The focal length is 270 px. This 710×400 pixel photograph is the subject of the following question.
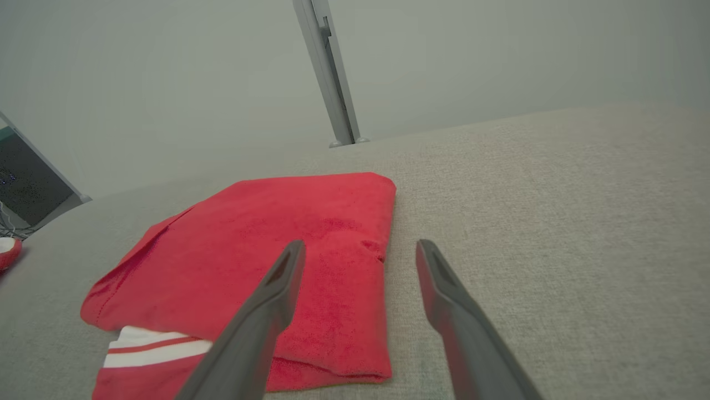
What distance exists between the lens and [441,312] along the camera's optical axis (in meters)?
0.081

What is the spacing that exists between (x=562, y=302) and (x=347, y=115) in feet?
2.133

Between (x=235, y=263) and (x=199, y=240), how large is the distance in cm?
4.8

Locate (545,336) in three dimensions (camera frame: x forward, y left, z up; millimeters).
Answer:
(139, -99, -59)

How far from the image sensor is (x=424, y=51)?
0.560m

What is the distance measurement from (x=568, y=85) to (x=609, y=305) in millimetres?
617

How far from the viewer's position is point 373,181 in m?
0.221

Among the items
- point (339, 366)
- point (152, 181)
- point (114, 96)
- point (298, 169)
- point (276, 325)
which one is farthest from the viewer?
point (152, 181)

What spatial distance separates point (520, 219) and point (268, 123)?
67.4 centimetres

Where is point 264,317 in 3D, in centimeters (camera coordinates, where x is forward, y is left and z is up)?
(7.1, 2.3, -2.5)

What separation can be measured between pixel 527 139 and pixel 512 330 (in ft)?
0.756

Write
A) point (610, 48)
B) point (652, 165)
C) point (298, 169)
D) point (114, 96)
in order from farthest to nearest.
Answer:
point (114, 96) > point (610, 48) > point (298, 169) > point (652, 165)

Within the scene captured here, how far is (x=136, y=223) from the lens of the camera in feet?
1.131

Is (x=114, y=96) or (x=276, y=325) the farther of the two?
(x=114, y=96)

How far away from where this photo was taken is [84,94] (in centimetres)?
71.4

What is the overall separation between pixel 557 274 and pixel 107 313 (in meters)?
0.306

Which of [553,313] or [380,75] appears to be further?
[380,75]

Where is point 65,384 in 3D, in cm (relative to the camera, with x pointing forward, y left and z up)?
(18.7, 21.1, -11.8)

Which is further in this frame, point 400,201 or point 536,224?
point 400,201

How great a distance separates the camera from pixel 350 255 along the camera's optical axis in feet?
0.521

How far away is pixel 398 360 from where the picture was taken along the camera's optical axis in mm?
147

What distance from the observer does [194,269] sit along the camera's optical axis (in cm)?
19.5

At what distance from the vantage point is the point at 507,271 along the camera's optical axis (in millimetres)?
170
